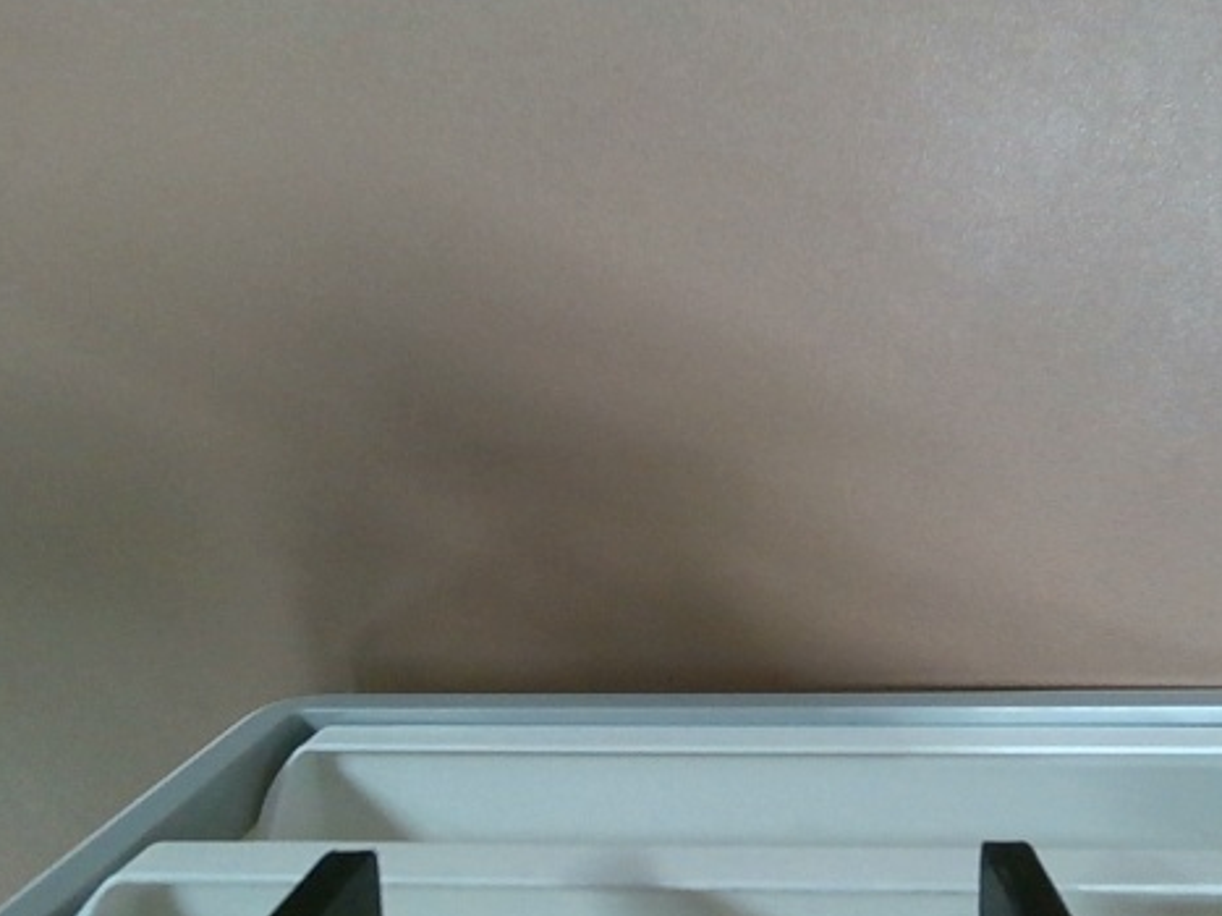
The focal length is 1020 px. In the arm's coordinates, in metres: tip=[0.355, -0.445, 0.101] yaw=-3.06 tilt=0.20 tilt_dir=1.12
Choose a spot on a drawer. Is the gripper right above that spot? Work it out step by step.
Drawer: at (799, 909)
Spot straight below the gripper: (753, 617)
Offset right in the image ≈ 0.017 m
Offset up in the image ≈ -0.015 m
Image right, in the arm's axes = (cos(yaw), sin(yaw)) = (cos(-3.06), sin(-3.06)) = (-0.997, -0.082)
Image up, in the arm's axes = (-sin(yaw), cos(yaw)) = (0.082, -0.997)
Move = offset right · image right + offset up · image up = 0.017 · (-0.997, -0.082) + (-0.015) · (0.082, -0.997) = (-0.018, 0.014) m
Target = tip + move = (0.355, -0.445) + (-0.018, 0.014) = (0.337, -0.431) m
Distance to move = √((-0.018)² + 0.014²) = 0.023 m
Lined up (within 0.02 m)? 0.023 ≥ 0.02, so no
